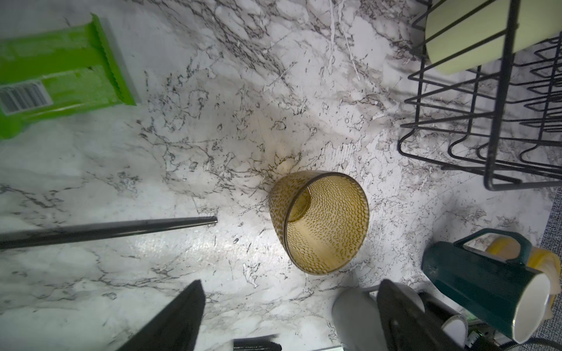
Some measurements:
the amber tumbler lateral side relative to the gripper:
right
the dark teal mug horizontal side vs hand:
right
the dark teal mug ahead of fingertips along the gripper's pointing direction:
89 millimeters
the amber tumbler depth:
211 millimeters
